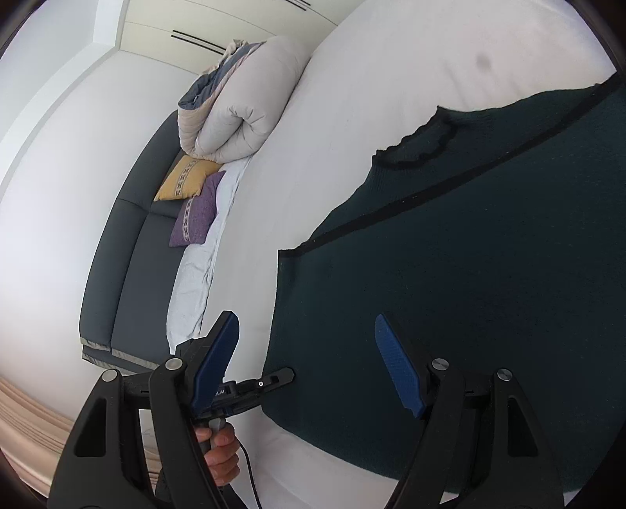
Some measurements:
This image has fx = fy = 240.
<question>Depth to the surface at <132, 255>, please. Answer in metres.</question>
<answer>1.367 m</answer>
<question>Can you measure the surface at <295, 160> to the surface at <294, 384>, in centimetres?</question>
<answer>50.0 cm</answer>
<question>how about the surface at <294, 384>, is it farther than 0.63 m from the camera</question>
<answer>no</answer>
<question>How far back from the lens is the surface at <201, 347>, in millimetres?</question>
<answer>82 mm</answer>
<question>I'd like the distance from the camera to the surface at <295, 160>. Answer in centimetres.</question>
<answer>57.9 cm</answer>
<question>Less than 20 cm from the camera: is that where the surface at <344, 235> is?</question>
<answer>no</answer>
